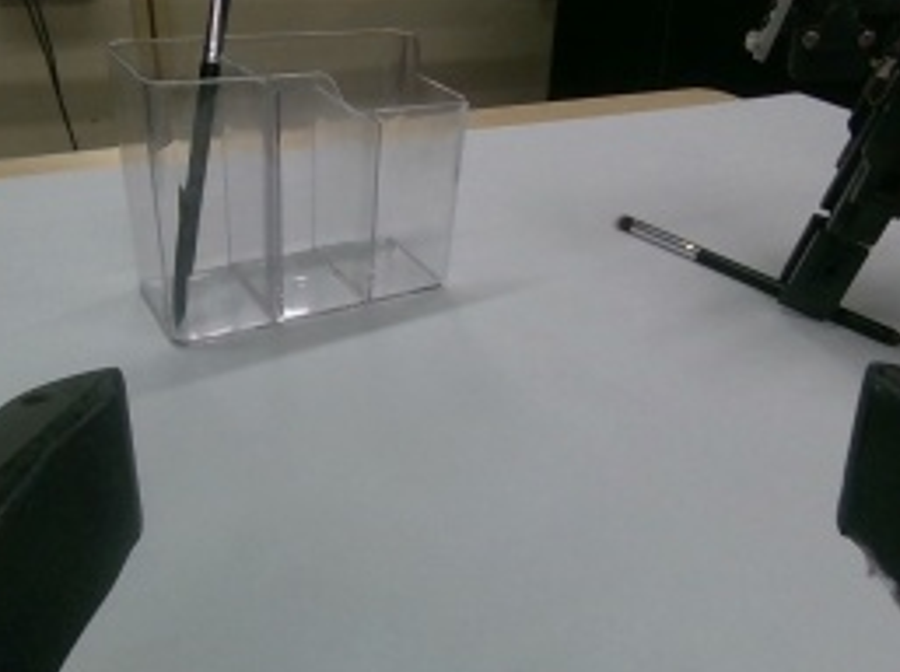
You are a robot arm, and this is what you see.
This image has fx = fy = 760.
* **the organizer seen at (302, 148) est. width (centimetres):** 13.1
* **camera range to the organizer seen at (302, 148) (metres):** 0.274
